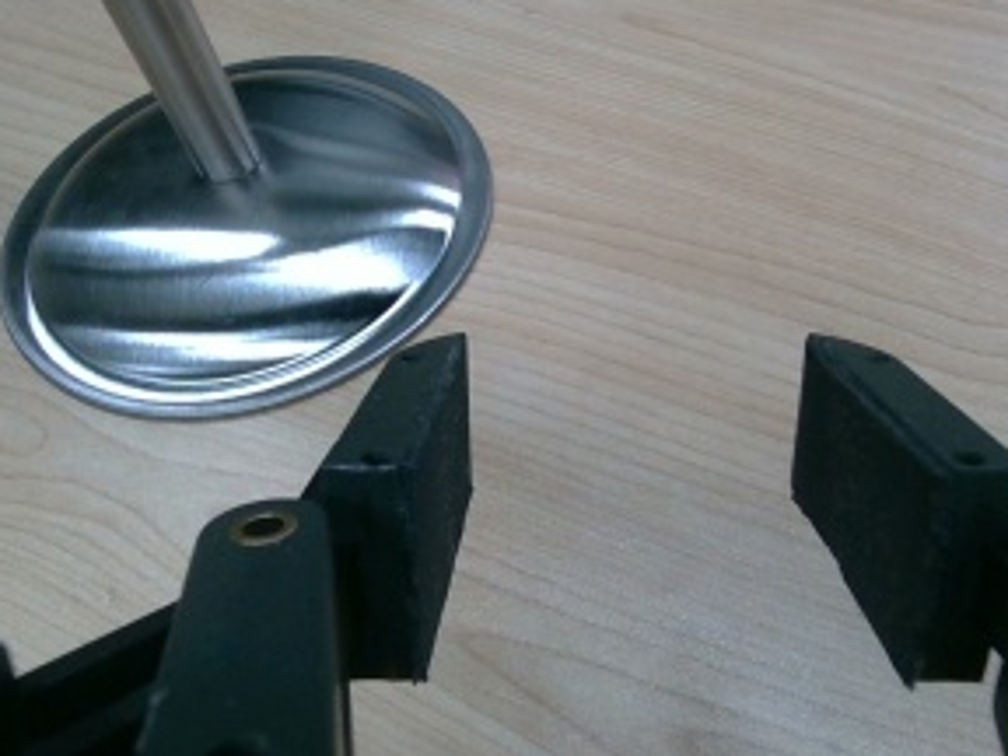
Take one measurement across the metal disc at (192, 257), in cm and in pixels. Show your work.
Actual span ≈ 14.3 cm
Opposite edges: (9, 321), (485, 156)
Apparent span = √((485 − 9)² + (321 − 156)²) = 504 px
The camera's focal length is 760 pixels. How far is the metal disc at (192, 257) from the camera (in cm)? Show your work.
Distance = focal length × actual span ÷ apparent span = 760 × 14.3 ÷ 504 = 21.6 cm
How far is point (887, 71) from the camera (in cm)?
26.5
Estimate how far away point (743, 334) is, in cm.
20.6
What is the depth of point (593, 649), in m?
0.162
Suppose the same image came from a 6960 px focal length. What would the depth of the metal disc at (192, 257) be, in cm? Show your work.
Distance = focal length × actual span ÷ apparent span = 6960 × 14.3 ÷ 504 = 197.5 cm
